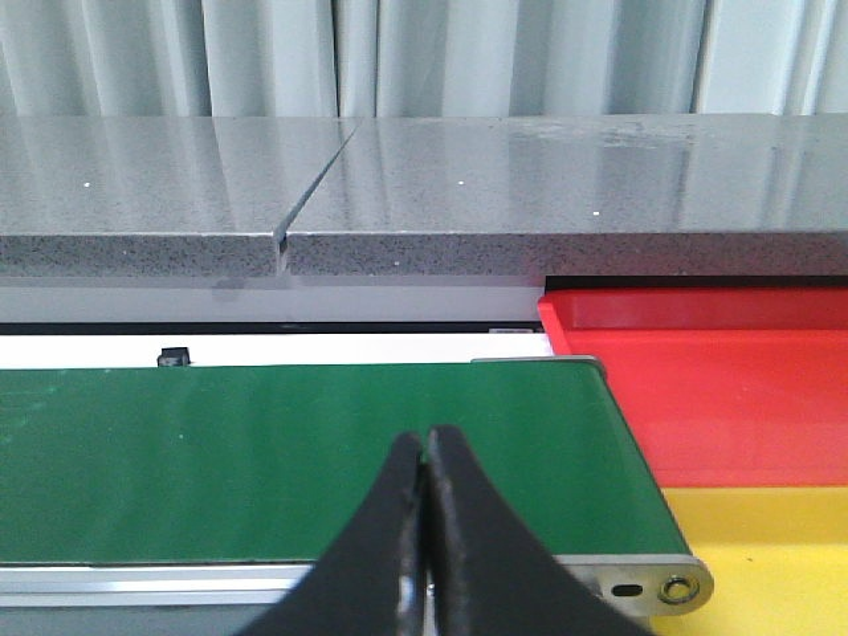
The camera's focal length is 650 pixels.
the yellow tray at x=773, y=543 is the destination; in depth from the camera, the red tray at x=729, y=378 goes closer
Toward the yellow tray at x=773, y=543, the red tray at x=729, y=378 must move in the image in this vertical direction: down.
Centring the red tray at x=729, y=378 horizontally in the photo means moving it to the left.
